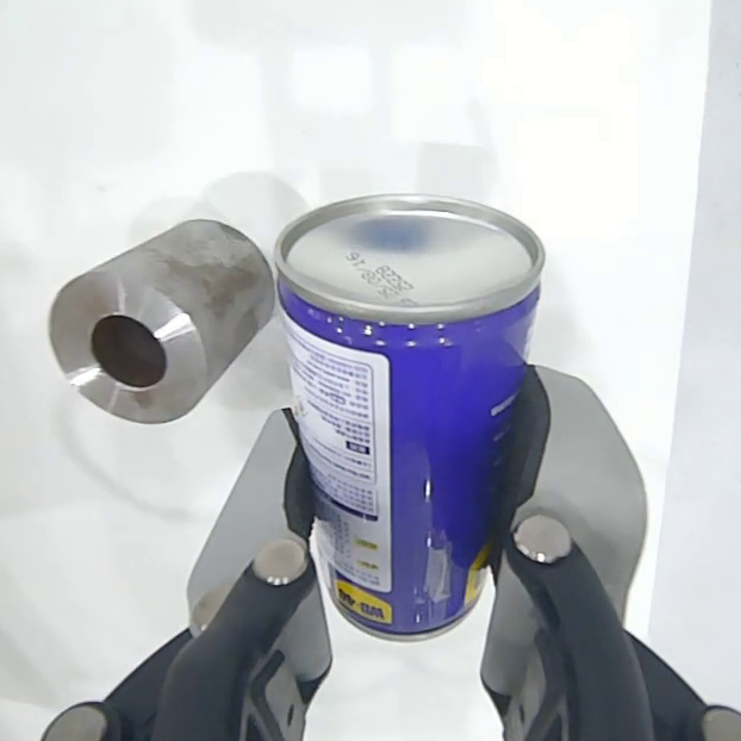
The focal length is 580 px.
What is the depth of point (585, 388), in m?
0.110
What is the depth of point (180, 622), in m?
0.256
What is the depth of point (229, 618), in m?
0.079
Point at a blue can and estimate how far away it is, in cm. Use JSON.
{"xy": [406, 299], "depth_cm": 8.5}
